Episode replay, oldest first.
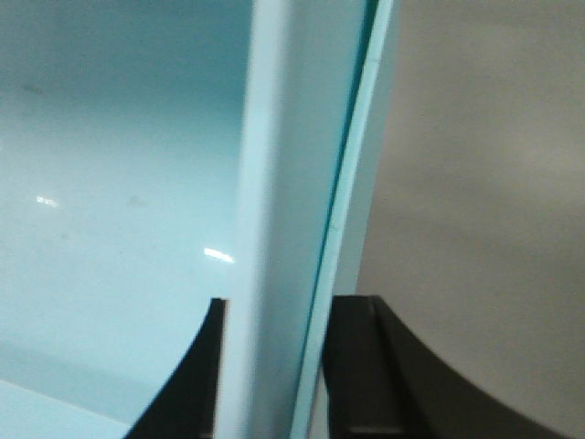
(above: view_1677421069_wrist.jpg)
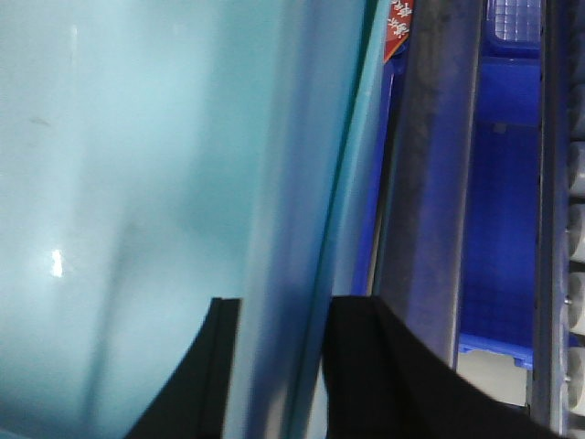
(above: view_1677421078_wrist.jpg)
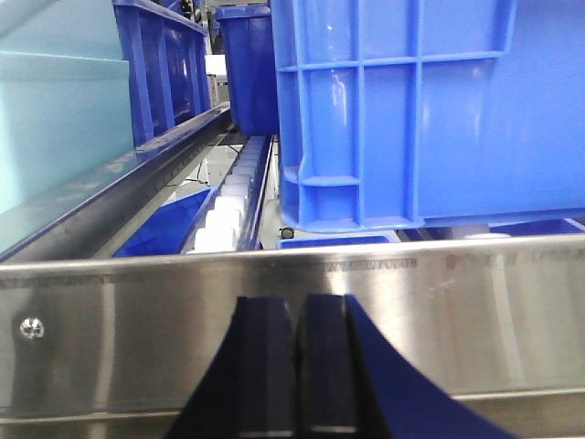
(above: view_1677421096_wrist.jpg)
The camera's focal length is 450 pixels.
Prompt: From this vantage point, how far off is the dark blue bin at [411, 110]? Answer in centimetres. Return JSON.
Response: {"estimate_cm": 21.8}

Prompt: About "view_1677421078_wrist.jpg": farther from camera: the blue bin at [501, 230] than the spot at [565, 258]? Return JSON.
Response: {"estimate": true}

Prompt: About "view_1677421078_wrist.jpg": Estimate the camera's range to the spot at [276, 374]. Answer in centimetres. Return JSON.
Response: {"estimate_cm": 8.7}

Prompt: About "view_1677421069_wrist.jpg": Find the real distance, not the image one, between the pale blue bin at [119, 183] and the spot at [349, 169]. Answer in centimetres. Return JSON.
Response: {"estimate_cm": 12.6}

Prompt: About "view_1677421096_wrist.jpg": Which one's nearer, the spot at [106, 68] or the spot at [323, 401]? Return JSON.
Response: {"estimate": "spot at [323, 401]"}

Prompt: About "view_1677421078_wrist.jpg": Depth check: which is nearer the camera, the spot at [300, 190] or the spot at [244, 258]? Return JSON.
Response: {"estimate": "spot at [300, 190]"}

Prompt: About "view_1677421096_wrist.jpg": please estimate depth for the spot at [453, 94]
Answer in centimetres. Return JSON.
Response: {"estimate_cm": 21.9}

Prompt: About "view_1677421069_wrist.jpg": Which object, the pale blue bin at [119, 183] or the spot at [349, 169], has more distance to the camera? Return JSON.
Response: {"estimate": "pale blue bin at [119, 183]"}

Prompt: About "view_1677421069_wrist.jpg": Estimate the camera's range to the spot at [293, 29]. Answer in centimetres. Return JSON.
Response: {"estimate_cm": 6.4}

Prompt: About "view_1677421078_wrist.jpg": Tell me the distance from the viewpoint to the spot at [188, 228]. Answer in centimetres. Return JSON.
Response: {"estimate_cm": 18.9}

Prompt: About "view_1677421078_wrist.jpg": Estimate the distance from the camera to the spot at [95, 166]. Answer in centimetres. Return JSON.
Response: {"estimate_cm": 19.5}

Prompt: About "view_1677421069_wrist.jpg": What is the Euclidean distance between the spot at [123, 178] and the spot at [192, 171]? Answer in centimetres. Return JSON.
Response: {"estimate_cm": 3.1}

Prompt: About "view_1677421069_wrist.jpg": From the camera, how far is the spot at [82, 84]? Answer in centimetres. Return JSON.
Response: {"estimate_cm": 20.5}

